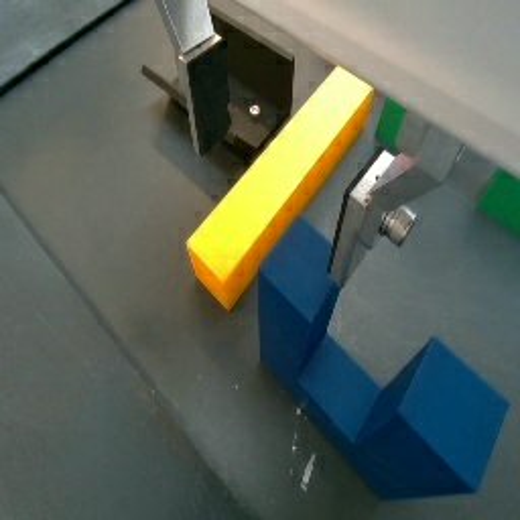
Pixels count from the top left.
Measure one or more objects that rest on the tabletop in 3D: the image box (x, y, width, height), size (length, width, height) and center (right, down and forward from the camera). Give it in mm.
1. blue U-shaped block: [258, 217, 250, 283], [96, 32, 101], [45, 48, 171] mm

